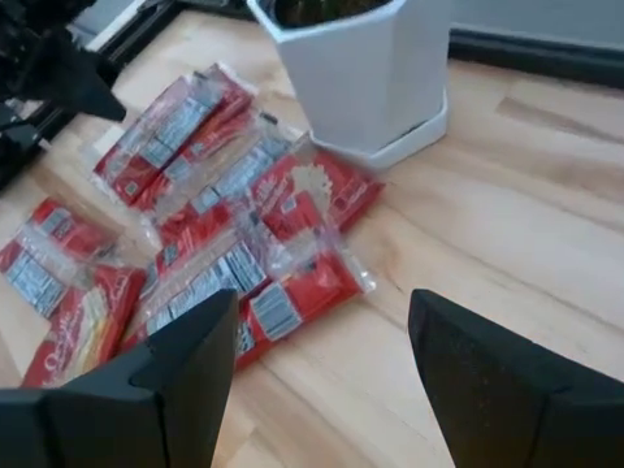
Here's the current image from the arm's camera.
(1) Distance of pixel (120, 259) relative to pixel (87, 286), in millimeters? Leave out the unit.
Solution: 46
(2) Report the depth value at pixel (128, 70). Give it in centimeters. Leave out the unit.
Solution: 64.5
